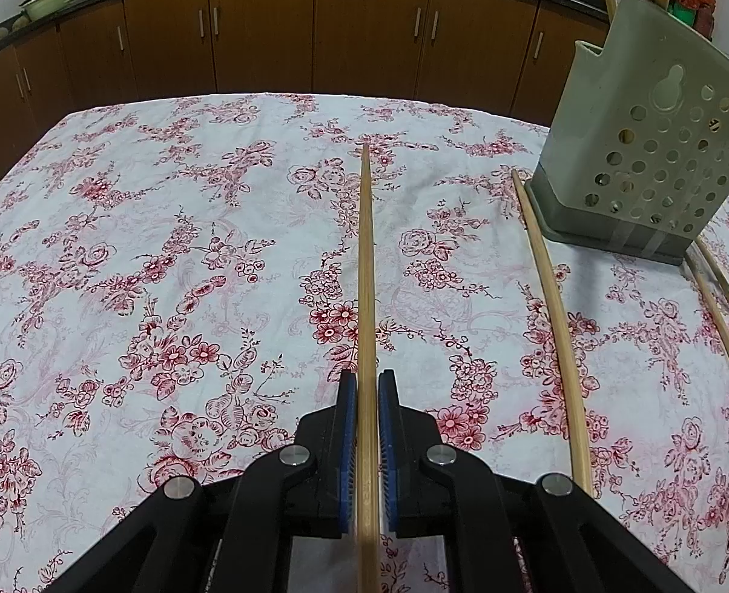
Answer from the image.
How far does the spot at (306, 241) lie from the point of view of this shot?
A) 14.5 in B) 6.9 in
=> B
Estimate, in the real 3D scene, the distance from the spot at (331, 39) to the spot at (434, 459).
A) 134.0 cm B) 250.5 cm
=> A
